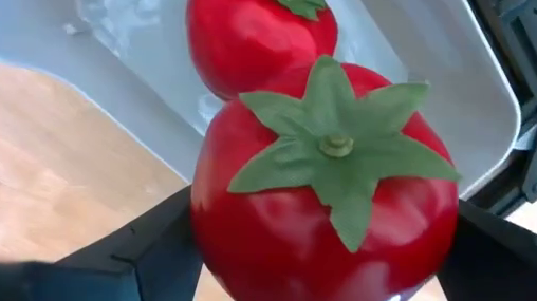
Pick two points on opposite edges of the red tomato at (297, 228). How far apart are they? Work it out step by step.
Actual size ~ 5.6 cm
Edge pixels: (192, 188), (427, 277)
Size in pixels = sqrt((427 - 192)**2 + (277 - 188)**2) = 251 px
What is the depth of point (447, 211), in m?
0.074
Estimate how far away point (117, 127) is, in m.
0.197
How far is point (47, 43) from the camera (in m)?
0.134
